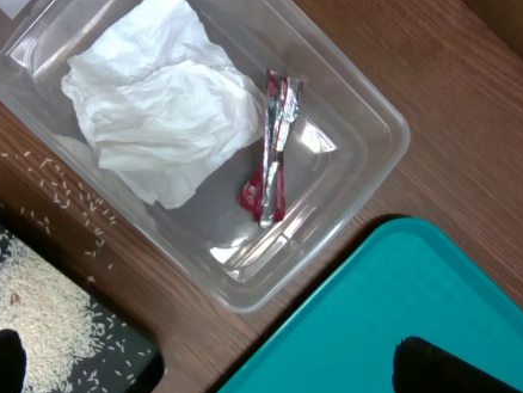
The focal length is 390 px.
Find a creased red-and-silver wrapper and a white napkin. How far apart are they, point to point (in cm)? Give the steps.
Creased red-and-silver wrapper: pixel (264, 189), depth ≈ 32.8 cm
White napkin: pixel (168, 105), depth ≈ 32.8 cm
Offset in the image plane ≈ 10.7 cm
Depth offset = 32.8 - 32.8 = 0.0 cm
Distance = sqrt(offset in the image plane^2 + depth offset^2) = sqrt(10.7^2 + 0.0^2) = 10.7 cm
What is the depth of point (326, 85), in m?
0.31
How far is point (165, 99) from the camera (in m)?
0.33
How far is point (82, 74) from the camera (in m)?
0.33
